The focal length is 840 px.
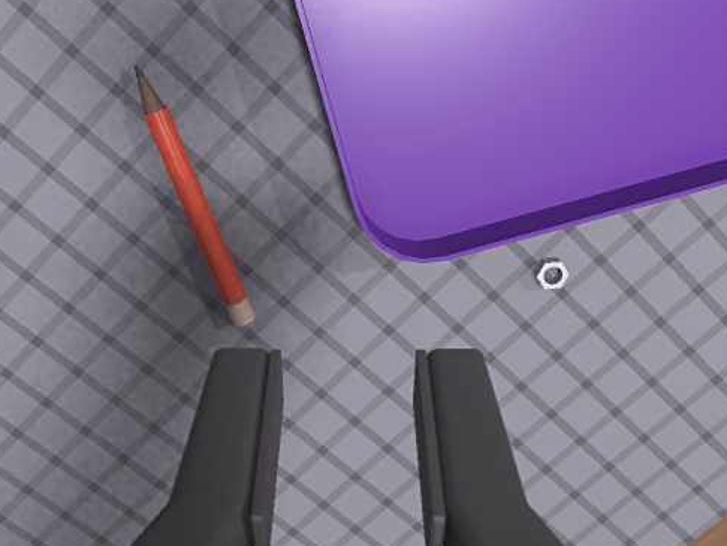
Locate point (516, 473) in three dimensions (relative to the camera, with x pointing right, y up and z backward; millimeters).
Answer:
(20, -26, -109)

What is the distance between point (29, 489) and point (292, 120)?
22.8 centimetres

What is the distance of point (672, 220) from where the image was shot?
0.384m

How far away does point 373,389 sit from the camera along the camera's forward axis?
40.7cm

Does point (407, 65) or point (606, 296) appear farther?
point (606, 296)

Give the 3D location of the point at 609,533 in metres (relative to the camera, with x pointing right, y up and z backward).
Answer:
(0.131, -0.139, -0.449)

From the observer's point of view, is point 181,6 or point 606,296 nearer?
point 181,6

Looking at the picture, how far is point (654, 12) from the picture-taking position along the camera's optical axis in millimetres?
346

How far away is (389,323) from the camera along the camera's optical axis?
394mm

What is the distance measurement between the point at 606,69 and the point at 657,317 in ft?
0.407

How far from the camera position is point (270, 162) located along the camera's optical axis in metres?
0.361

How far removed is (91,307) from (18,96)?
98 millimetres

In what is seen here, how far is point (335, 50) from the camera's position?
0.343 meters

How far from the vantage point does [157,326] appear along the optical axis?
38.7 centimetres

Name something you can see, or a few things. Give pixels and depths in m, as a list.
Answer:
- nut (557,278): 0.388 m
- pen (195,204): 0.355 m

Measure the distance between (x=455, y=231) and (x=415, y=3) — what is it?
0.328 ft

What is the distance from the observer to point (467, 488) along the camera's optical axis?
0.106 m
